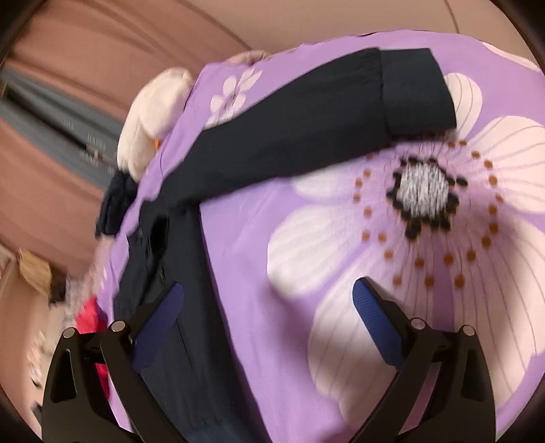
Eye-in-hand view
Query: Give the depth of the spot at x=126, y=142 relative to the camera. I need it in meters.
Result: 0.649 m
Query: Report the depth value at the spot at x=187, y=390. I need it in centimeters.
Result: 15.8 cm
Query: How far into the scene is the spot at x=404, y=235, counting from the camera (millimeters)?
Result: 100 mm
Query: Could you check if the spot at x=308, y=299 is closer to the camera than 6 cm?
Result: no
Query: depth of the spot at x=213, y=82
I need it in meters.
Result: 0.548 m
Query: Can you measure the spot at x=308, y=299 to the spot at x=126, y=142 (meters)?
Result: 0.874 m
